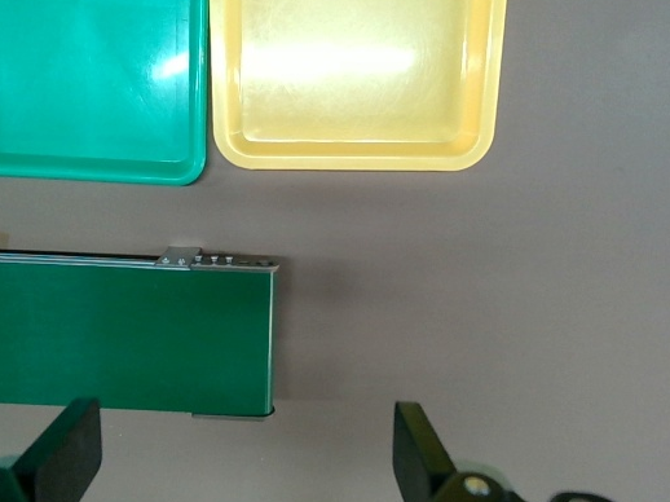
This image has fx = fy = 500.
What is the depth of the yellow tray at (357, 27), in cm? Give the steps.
Actual size ≈ 26.3 cm
Edge pixels: (211, 44), (501, 44)
Size in pixels = 501 - 211 = 290 px
Depth = focal length · actual size / size in pixels = 500 · 26.3 / 290 = 45.3 cm
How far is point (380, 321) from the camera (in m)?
0.54
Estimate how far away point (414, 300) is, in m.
0.53
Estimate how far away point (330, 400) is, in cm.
56.3
